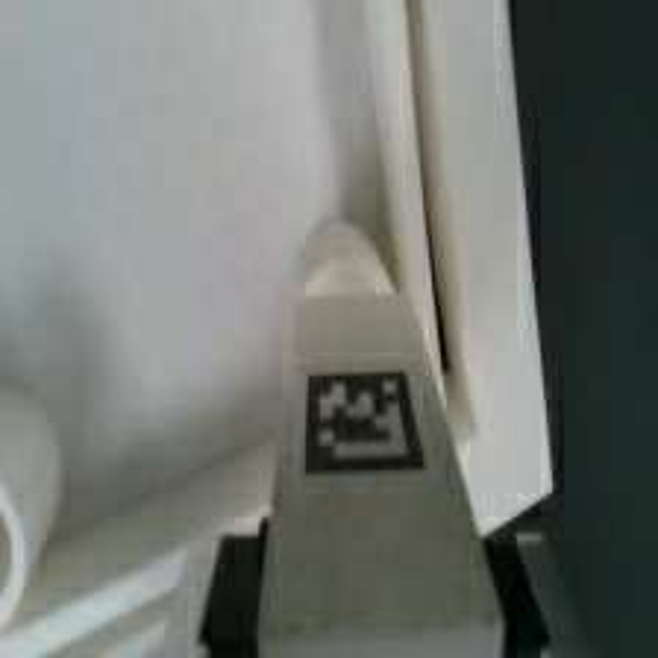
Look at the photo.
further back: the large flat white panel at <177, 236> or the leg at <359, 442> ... The large flat white panel
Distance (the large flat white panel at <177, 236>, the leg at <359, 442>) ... 0.091 m
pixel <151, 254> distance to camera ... 0.146 m
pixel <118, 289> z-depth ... 0.147 m
